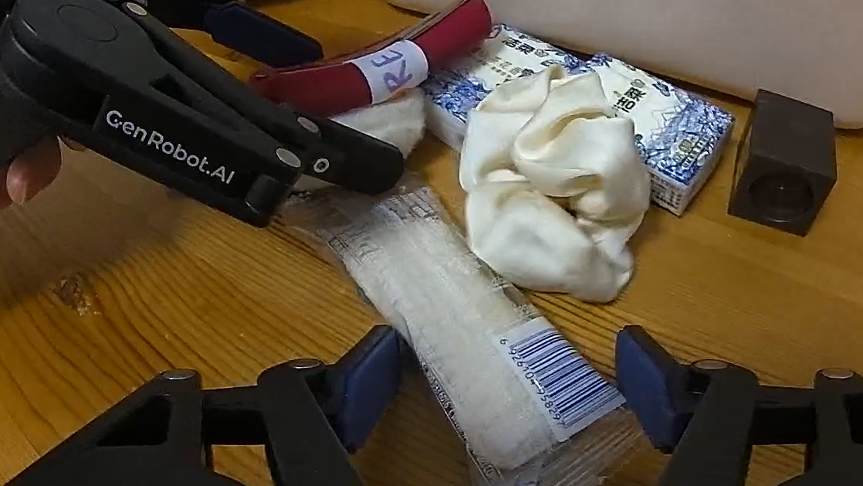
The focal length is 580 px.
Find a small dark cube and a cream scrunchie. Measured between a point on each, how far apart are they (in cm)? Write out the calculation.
Small dark cube: pixel (786, 158), depth ≈ 17.8 cm
Cream scrunchie: pixel (554, 176), depth ≈ 16.5 cm
Gap across the image ≈ 7.9 cm
Depth gap = 17.8 − 16.5 = 1.3 cm
Distance = √(gap across the image² + depth gap²) = √(7.9² + 1.3²) = 8.0 cm
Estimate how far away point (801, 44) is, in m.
0.201
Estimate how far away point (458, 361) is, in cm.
13.7
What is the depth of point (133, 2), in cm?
13.8
